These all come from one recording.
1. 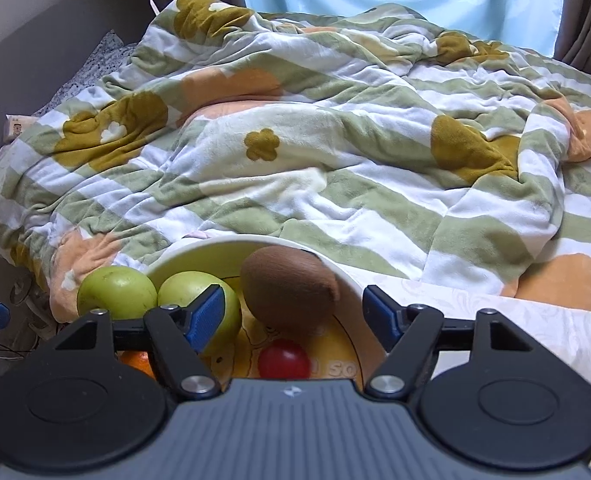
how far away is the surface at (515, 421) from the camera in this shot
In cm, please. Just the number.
4.1
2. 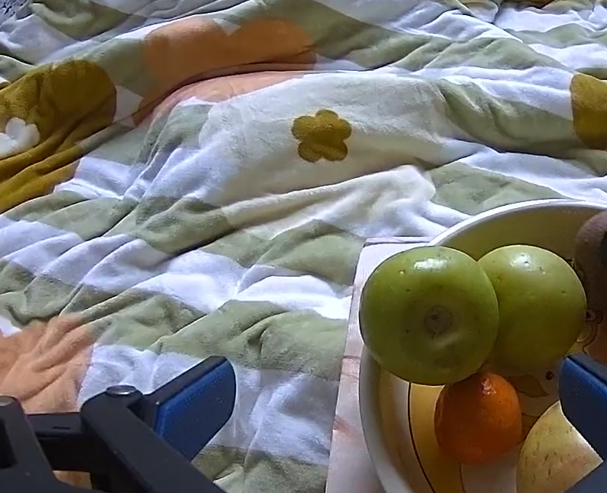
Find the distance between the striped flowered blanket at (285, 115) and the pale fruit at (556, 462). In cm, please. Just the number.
51.2
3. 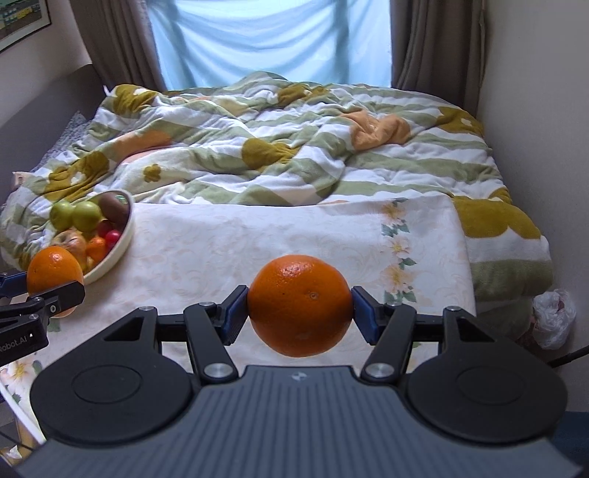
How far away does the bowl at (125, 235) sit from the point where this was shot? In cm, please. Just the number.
32.0
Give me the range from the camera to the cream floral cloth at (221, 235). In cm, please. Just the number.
34.5
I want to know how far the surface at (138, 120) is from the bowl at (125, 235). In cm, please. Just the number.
82.0
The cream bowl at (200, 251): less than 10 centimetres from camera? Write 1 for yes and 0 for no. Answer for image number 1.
0
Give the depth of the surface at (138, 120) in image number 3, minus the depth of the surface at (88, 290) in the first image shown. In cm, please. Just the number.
73.6
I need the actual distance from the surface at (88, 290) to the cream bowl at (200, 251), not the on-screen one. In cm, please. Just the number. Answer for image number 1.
8.1
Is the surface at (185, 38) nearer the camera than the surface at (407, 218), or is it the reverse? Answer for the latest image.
surface at (407, 218)
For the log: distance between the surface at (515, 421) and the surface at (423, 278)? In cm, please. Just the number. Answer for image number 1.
34.6
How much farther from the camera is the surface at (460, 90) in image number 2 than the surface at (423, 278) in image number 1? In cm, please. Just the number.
25.0
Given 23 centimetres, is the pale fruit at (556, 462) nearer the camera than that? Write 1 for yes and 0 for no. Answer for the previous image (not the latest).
1
